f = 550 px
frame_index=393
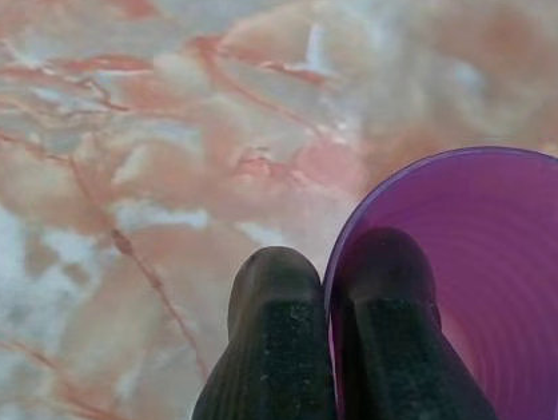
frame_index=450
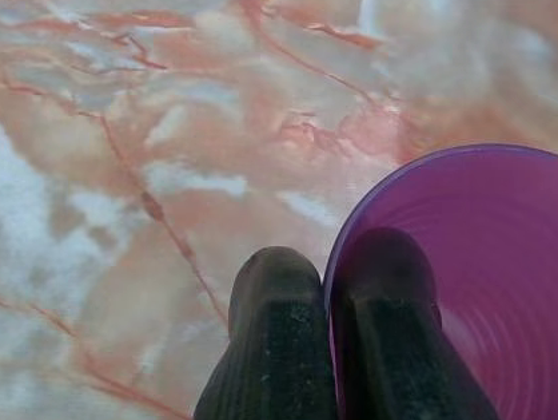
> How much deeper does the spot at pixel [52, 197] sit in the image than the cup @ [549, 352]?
~0.068 m
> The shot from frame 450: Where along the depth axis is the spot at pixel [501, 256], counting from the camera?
~0.122 m
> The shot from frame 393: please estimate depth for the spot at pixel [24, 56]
~0.242 m
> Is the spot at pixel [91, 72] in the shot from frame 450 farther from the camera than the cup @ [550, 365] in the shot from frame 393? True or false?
True
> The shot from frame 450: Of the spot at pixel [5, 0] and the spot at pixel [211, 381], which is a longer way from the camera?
The spot at pixel [5, 0]
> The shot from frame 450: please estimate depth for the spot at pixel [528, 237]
~0.115 m
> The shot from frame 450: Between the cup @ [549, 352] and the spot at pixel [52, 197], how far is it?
~0.159 m
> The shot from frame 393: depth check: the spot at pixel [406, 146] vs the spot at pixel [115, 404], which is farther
The spot at pixel [406, 146]
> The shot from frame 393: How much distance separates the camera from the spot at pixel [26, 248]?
~0.198 m
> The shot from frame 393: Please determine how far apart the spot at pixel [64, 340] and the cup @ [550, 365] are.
~0.148 m
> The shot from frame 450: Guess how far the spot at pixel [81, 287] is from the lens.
~0.172 m
